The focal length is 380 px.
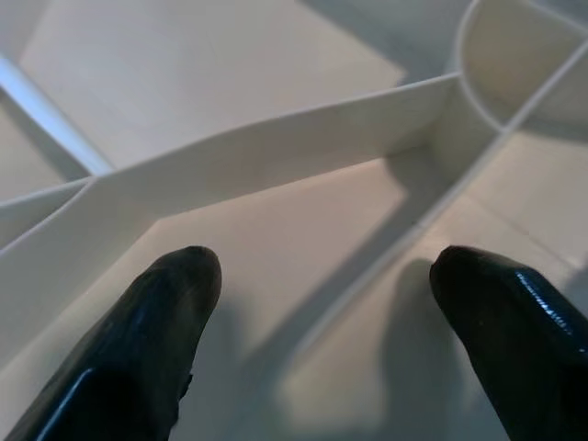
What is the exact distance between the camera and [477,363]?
0.273 feet

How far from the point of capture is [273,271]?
4.45 inches

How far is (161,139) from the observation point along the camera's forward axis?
0.426 ft

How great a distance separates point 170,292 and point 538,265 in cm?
10.2

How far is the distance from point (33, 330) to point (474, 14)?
15.7cm

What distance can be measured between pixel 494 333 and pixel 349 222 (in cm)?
5.4

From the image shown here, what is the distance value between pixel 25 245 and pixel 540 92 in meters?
0.143

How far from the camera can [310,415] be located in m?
0.095

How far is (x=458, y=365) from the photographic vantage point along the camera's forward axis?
0.097 meters

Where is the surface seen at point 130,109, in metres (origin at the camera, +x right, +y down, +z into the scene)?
(-0.064, -0.040, 0.136)

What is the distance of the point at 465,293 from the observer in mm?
87

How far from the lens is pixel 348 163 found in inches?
4.84

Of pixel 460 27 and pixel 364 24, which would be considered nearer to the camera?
pixel 460 27

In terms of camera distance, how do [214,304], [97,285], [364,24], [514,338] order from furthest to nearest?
[364,24]
[97,285]
[214,304]
[514,338]

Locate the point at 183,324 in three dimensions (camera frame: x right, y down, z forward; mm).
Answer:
(-25, 22, 77)

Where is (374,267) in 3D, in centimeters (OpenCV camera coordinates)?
(2.0, 1.3, 10.2)

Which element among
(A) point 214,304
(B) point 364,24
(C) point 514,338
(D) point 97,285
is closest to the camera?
(C) point 514,338

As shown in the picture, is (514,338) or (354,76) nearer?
(514,338)

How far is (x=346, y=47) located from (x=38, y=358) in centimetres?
14.6

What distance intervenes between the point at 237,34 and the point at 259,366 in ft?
0.400

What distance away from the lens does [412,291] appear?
0.106 m

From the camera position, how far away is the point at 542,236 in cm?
11.2

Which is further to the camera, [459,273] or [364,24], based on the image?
[364,24]
